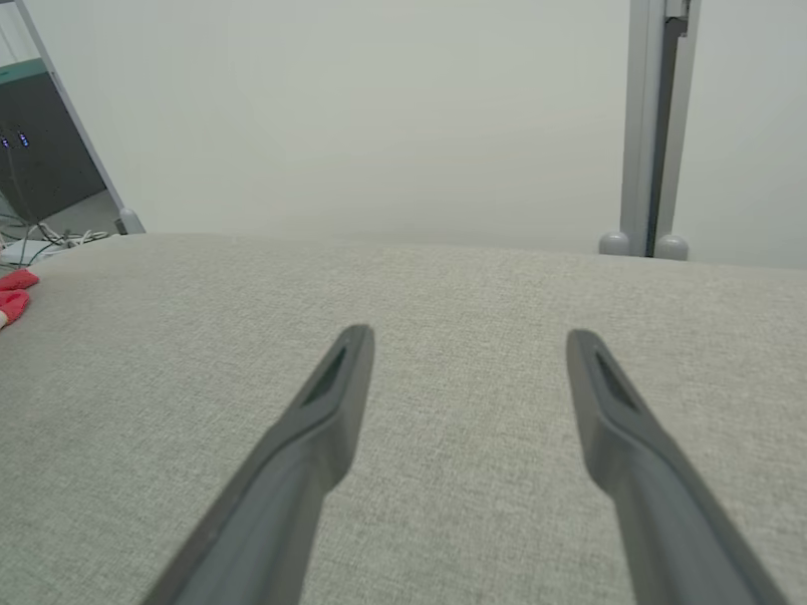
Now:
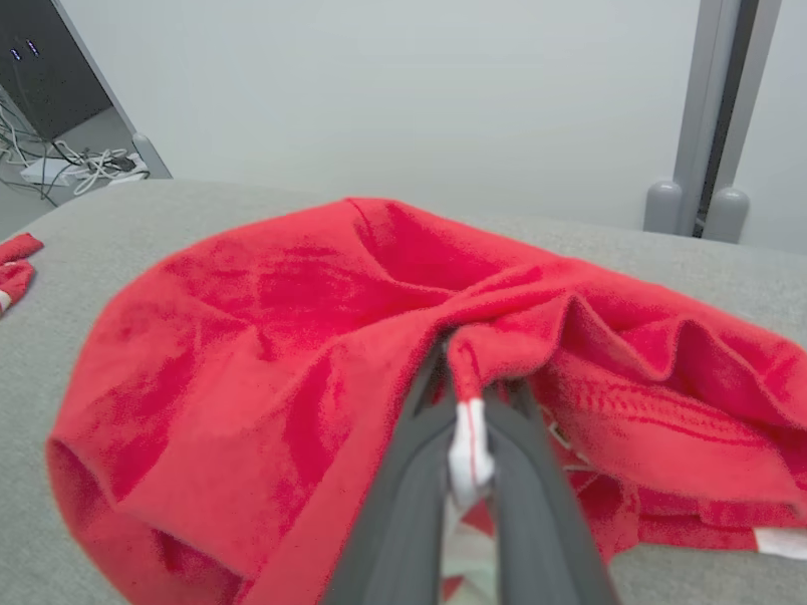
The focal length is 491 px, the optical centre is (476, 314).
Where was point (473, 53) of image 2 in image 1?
[440, 126]
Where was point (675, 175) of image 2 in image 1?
[621, 226]
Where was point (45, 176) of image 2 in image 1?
[24, 256]
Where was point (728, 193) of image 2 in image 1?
[668, 239]
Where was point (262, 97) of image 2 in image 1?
[249, 171]
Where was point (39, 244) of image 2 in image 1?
[35, 279]
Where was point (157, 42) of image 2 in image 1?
[153, 123]
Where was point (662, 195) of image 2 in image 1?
[612, 243]
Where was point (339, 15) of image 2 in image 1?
[323, 97]
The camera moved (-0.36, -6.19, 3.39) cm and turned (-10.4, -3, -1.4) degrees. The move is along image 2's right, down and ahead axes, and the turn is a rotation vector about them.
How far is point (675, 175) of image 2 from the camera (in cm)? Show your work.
Match in image 1: (621, 226)
Lens distortion: small
With the camera's turn undone = (621, 226) rotated by (10.4, 3, 1.4) degrees = (661, 132)
Parallax in y = 132 − 175 = -43 px
Pixels from centre = 132 − 314 = -182 px
Depth = (focal length × move down − pixels from centre × move ahead) / parallax = (491 × (-6.19) − (-182) × 3.39) / (-43) = (-3039.29 − (-616.98)) / (-43) = -2422.31 / (-43) = 56.3 cm
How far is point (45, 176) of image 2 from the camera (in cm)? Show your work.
Match in image 1: (24, 256)
Lens distortion: too large to triangulate
Depth ≈ 144.5 cm
